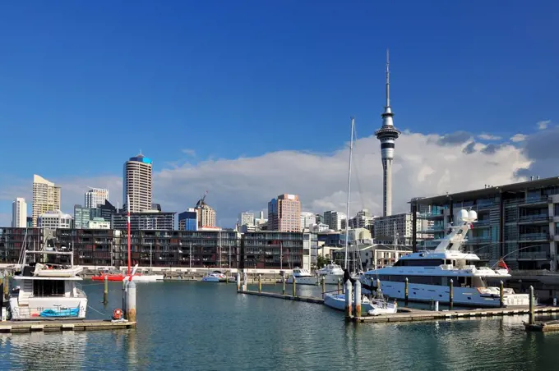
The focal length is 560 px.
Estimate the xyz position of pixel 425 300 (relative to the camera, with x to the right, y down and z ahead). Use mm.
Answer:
(17130, 13559, 66188)

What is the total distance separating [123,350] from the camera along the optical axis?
37406mm

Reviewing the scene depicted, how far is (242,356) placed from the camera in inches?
1446

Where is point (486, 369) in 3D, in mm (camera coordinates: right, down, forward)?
(12273, 10956, 33469)

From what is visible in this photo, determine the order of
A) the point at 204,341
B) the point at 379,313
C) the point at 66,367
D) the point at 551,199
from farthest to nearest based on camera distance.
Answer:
1. the point at 551,199
2. the point at 379,313
3. the point at 204,341
4. the point at 66,367

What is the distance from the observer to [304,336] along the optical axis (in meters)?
44.2

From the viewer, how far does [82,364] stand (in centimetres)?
3353

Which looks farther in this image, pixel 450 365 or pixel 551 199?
pixel 551 199

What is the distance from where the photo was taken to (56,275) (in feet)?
147

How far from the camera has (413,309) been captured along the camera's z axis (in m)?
54.2

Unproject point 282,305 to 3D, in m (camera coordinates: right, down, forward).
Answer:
(0.34, 14.31, 67.00)

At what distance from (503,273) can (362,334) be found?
2621 cm

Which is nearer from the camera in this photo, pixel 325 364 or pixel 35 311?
pixel 325 364

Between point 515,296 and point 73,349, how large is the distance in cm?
4406

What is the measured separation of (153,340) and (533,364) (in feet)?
85.4

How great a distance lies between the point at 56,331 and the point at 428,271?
4212 cm

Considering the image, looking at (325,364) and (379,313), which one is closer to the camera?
(325,364)

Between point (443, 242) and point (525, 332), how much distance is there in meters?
24.3

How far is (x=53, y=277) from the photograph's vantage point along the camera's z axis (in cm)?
4431

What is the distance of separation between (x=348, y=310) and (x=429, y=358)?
1363cm

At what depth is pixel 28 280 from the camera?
4431 centimetres

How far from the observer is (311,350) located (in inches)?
1542

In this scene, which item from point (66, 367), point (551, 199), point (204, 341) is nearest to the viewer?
point (66, 367)
